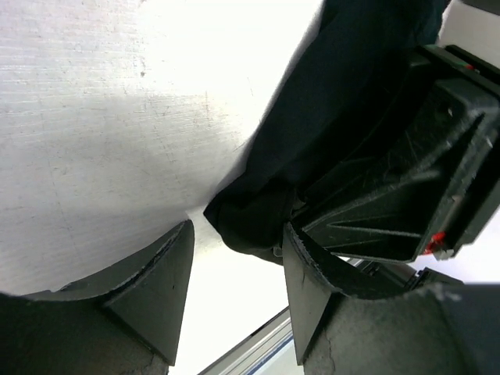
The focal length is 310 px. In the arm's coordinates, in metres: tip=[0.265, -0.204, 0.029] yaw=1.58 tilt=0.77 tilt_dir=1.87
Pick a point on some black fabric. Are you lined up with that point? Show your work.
Black fabric: at (305, 133)
Going straight down, the gripper lands at: (228, 218)
Gap right in the image ≈ 0.045 m
Gap up in the image ≈ 0.034 m
Image right, in the arm's axes = (cos(yaw), sin(yaw)) = (cos(1.58), sin(1.58)) = (-0.009, 1.000)
Image up, in the arm's axes = (-sin(yaw), cos(yaw)) = (-1.000, -0.009)
Move = gap right × image right + gap up × image up = 0.045 × (-0.009, 1.000) + 0.034 × (-1.000, -0.009) = (-0.034, 0.045) m
Goal = tip + move = (0.265, -0.204) + (-0.034, 0.045) = (0.231, -0.159) m
Distance to move = √((-0.034)² + 0.045²) = 0.056 m
Lined up (within 0.02 m)? 0.056 ≥ 0.02, so no
